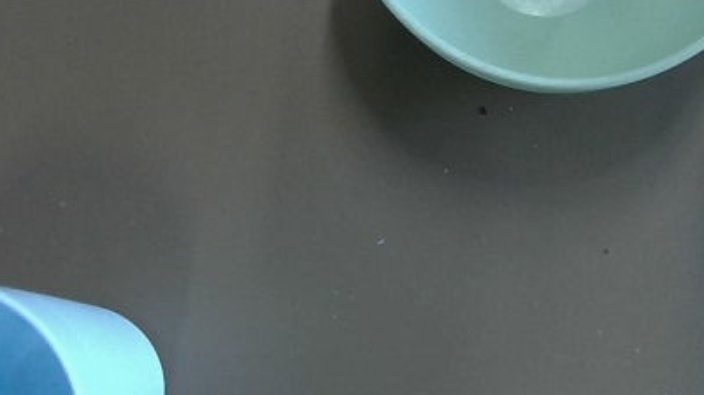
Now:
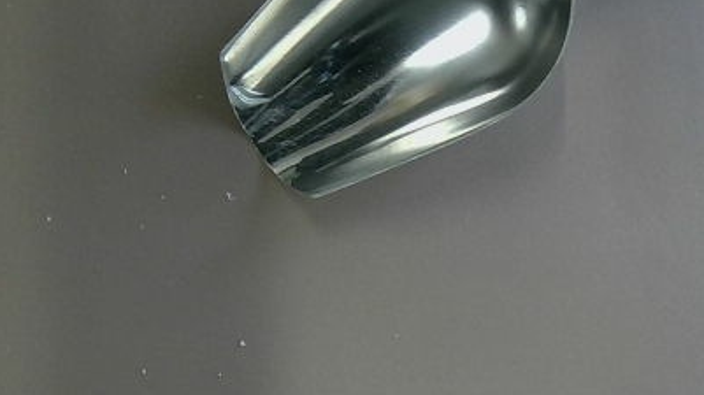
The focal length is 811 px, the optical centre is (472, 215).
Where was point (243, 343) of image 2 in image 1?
out of view
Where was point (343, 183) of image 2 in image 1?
out of view
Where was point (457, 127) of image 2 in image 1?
out of view
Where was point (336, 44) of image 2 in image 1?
out of view
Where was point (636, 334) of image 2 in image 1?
out of view
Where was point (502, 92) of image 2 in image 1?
out of view
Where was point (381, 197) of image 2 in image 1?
out of view
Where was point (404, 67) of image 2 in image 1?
out of view
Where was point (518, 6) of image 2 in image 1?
out of view
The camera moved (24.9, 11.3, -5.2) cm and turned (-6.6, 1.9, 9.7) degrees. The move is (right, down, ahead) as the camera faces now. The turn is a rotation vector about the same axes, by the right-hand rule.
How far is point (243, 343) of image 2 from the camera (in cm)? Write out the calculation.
In image 1: out of view, so can't triangulate
Depth: about 34.5 cm
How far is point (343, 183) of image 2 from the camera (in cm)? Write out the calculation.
In image 1: out of view, so can't triangulate
Depth: about 33.8 cm
